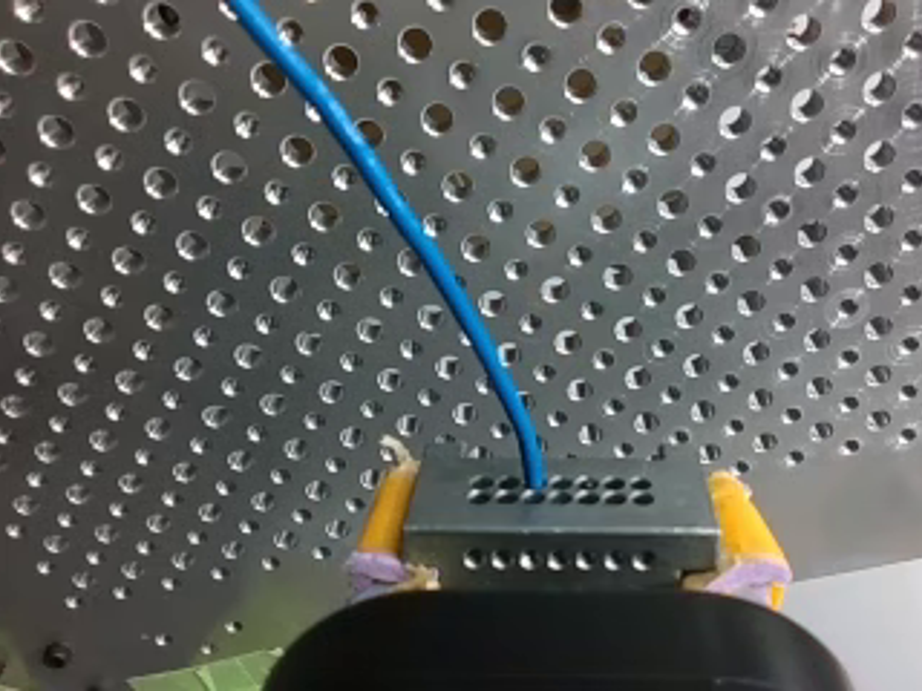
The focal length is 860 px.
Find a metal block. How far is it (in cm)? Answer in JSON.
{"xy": [618, 528], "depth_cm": 11.2}
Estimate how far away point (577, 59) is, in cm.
23.2
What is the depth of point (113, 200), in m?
0.246
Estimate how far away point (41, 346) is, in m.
0.275
